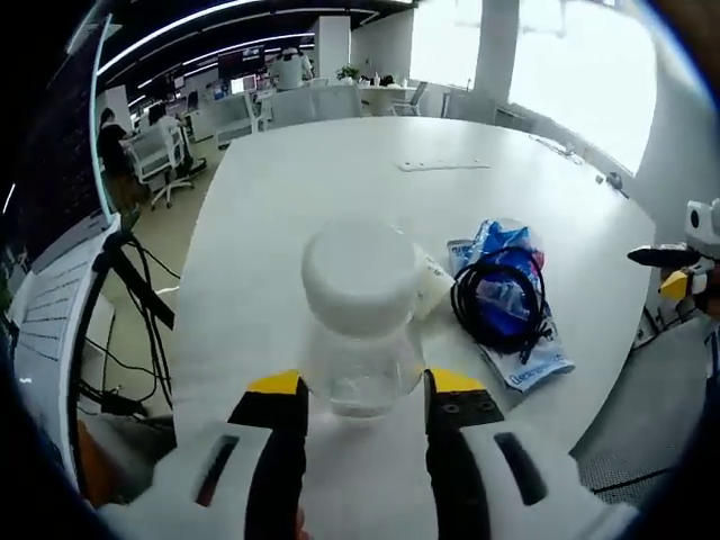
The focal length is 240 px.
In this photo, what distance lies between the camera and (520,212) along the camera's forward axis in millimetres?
411

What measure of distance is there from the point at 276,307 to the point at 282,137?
27.44 inches

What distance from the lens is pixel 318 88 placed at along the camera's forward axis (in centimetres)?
85.8

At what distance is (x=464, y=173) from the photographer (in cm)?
51.4

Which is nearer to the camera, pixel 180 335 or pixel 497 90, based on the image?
pixel 180 335

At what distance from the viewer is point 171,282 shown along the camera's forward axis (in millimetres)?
1219

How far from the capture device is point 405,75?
11.189 feet

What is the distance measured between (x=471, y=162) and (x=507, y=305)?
50.8 centimetres

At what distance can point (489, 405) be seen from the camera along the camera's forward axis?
68mm

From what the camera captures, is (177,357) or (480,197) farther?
(480,197)

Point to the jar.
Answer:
(360, 327)

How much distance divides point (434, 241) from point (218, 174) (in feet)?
1.862

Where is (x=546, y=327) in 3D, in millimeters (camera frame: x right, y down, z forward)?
(216, 73, 219)

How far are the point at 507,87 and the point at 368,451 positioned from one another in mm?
3305

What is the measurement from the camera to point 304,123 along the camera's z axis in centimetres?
91.9

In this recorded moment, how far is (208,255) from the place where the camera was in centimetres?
30.4

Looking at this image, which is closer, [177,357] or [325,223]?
[177,357]

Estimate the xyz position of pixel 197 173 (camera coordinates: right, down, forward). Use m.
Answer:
(-2.257, -1.252, 2.383)
